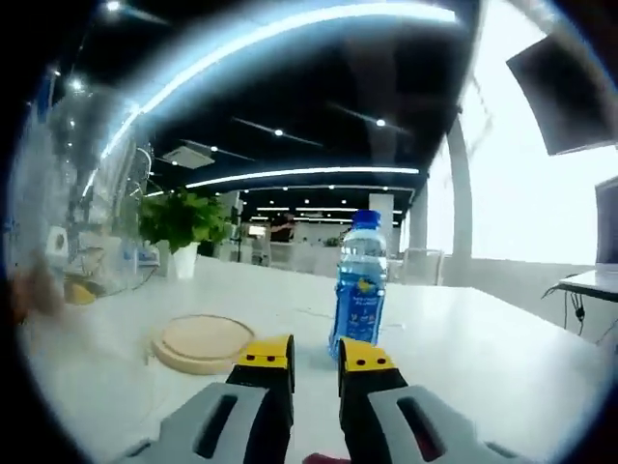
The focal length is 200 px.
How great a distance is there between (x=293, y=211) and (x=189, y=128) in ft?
10.409

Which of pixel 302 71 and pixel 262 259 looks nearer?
pixel 302 71

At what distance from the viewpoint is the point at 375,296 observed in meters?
0.241

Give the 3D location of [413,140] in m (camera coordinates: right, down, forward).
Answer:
(1.652, -1.654, 2.934)

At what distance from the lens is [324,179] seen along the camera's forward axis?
4685mm

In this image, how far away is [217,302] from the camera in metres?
0.443

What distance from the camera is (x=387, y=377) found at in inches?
2.49

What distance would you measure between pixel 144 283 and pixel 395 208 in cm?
524.6

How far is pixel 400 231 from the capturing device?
4899 millimetres

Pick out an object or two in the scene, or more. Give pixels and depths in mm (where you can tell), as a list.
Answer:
- blue Mizone bottle (358, 279): 241 mm
- table (483, 358)
- clear glass dome cover (77, 213)
- potted plant (179, 220): 534 mm

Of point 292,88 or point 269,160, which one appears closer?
point 292,88

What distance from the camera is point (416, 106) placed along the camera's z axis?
85.47 inches

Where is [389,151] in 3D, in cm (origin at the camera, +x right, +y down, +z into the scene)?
(133.9, -159.0, 337.3)

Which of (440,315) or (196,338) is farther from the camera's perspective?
(440,315)

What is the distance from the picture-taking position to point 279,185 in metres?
4.952

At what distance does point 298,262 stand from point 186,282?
0.762 m

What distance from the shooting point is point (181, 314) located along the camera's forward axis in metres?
0.317

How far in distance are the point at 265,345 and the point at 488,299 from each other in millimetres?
828
